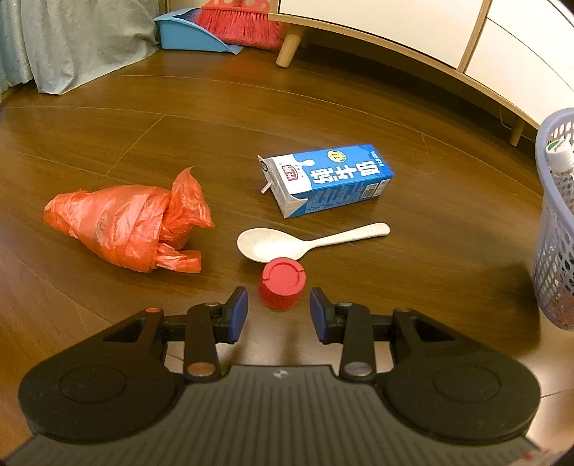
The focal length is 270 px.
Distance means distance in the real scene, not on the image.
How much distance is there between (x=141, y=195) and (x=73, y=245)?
0.116m

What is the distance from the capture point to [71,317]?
0.165 metres

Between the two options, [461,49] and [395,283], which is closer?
[395,283]

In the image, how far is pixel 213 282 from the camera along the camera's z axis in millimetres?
207

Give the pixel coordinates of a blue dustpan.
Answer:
(189,34)

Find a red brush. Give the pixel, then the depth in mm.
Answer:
(240, 23), 529 mm

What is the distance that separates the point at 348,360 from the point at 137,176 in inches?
11.39

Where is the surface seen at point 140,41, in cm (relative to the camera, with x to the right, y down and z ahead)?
(-34.9, -46.4, 46.6)

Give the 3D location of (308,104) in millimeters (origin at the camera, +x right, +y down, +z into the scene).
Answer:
(47, -203, 403)

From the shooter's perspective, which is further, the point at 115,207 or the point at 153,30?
the point at 153,30

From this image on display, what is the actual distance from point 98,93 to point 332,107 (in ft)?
1.517

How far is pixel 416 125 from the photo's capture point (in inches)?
16.68

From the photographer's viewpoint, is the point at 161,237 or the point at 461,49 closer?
the point at 161,237

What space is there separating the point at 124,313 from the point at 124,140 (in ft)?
0.794

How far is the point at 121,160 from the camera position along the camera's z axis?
0.279 metres

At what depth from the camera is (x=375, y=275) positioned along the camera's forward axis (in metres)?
0.228

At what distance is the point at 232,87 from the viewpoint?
0.416m

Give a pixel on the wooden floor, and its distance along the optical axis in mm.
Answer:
(179, 118), 342 mm

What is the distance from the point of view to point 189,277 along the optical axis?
0.206 metres

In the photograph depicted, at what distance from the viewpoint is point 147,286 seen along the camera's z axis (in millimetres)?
195
